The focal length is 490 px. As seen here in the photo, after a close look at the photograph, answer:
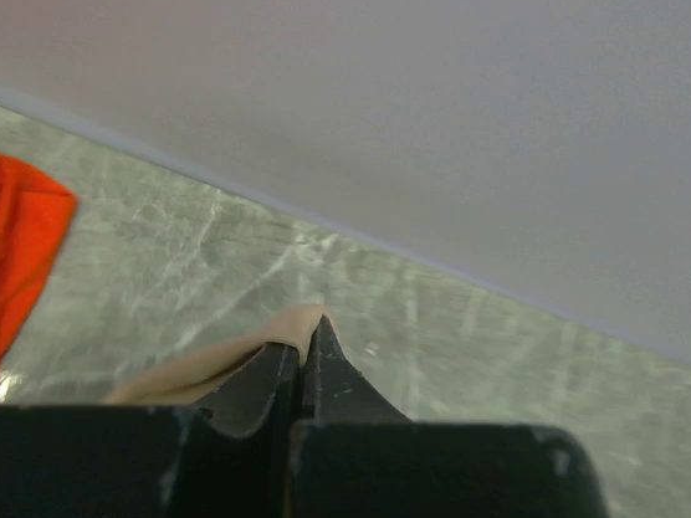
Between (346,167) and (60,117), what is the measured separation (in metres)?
0.197

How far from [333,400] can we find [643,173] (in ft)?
0.897

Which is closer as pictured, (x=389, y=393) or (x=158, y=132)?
(x=158, y=132)

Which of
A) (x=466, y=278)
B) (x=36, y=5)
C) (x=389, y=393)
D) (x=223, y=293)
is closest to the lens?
(x=36, y=5)

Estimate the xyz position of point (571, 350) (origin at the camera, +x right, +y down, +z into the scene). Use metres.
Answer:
(0.260, 0.106, 0.565)

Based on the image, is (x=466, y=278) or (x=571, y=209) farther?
(x=466, y=278)

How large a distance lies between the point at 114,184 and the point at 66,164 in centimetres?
3.3

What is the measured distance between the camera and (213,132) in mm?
317

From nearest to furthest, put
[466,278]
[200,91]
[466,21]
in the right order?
[466,21] < [200,91] < [466,278]

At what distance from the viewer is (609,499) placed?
54.2 centimetres

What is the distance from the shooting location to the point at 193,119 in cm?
30.8

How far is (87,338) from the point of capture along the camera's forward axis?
0.305 m

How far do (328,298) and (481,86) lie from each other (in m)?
0.221

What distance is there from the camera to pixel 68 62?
271 mm

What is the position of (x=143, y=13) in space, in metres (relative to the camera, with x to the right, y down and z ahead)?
(-0.095, -0.116, 0.226)

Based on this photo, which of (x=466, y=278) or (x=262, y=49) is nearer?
(x=262, y=49)

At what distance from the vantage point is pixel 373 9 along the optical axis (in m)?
0.204

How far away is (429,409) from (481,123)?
271 millimetres

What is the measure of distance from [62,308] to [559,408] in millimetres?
491

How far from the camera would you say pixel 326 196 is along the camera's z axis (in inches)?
14.98

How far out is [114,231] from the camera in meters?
0.329

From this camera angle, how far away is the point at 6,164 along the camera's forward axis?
264 mm

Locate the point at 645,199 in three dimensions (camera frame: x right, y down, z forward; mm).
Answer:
(187, -37, 308)
